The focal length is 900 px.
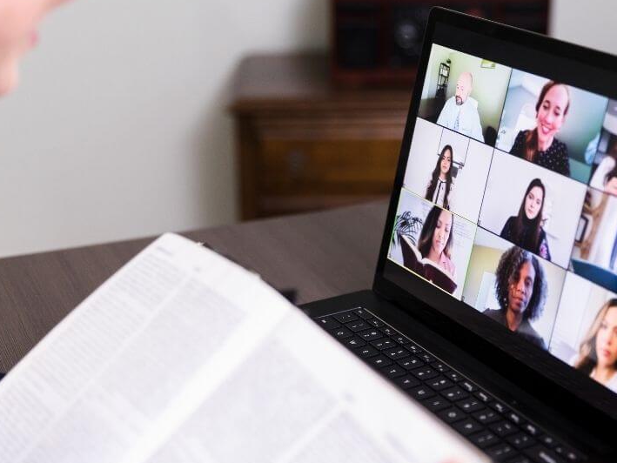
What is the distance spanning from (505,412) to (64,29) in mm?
1755

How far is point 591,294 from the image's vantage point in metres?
0.65

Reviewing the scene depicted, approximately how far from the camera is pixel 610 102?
639 mm

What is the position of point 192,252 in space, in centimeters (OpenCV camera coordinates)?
(-8, 2, 67)

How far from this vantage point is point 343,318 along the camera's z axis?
2.84 feet

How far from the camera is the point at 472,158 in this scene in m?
0.78

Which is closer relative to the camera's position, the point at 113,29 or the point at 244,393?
the point at 244,393

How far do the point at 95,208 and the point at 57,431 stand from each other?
1778mm

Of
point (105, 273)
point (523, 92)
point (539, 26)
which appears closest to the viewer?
point (523, 92)

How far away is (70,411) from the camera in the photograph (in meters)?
0.63

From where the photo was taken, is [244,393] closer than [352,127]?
Yes

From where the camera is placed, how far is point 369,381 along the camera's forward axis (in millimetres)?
525

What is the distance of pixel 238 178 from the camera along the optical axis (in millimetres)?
2187

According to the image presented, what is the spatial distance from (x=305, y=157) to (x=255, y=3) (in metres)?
0.47

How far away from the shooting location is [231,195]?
2.37 metres

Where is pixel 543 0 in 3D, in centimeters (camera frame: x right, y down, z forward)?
(51, -50, 194)

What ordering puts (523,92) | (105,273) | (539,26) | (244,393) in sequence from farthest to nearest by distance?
(539,26)
(105,273)
(523,92)
(244,393)

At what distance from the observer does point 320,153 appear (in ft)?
6.52

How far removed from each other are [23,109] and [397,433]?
6.27 feet

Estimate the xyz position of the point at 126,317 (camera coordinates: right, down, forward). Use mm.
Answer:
(-132, 62, 664)

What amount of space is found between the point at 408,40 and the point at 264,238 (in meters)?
1.00

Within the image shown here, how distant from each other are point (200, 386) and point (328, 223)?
58 cm
